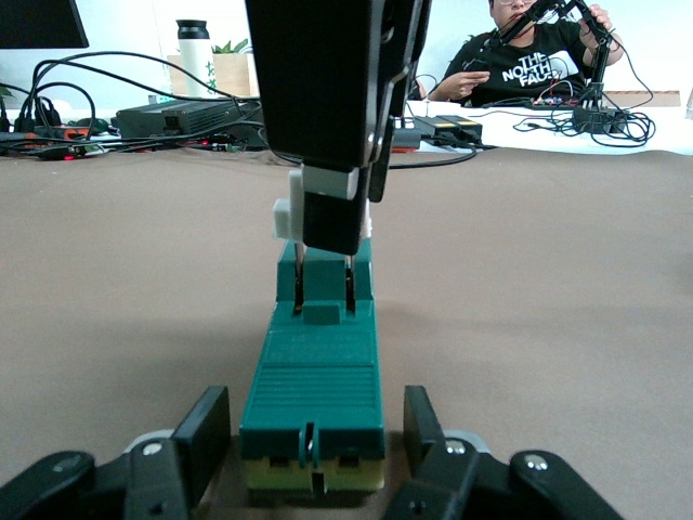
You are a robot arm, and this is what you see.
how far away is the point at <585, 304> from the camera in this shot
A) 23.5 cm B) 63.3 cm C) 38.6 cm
A) 23.5 cm

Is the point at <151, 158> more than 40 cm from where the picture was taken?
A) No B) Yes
B) Yes

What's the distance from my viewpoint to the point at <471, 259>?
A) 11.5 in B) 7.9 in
A) 11.5 in

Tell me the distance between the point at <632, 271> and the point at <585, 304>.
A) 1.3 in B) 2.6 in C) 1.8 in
B) 2.6 in

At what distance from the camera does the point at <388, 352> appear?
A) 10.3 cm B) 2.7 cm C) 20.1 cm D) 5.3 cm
C) 20.1 cm

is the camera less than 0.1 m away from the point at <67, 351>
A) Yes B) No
B) No

